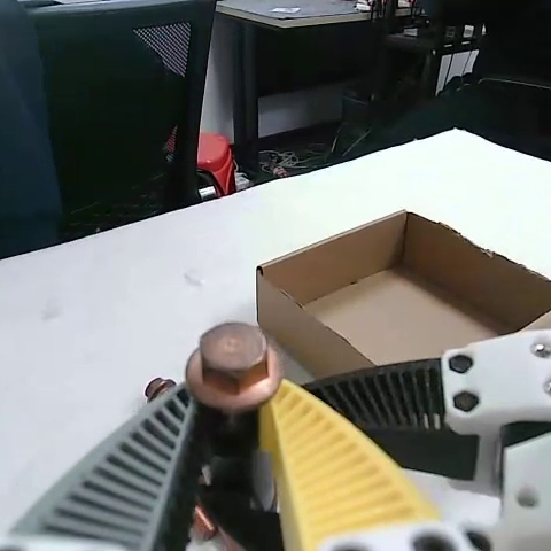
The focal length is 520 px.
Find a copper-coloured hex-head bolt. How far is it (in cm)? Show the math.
Position in the image: (234, 370)
Opposite edges: (207, 333), (257, 407)
Span in pixels = sqrt((257 - 207)^2 + (407 - 333)^2) = 89 px
Real span: about 2.0 cm
Distance from the camera = focal length * real span / span in pixels = 520 * 2.0 / 89 = 11.7 cm
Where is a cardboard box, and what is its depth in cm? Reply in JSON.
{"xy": [395, 289], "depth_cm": 46.2}
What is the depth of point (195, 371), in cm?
11.8
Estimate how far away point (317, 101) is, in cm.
260.5
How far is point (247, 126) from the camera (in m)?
2.374
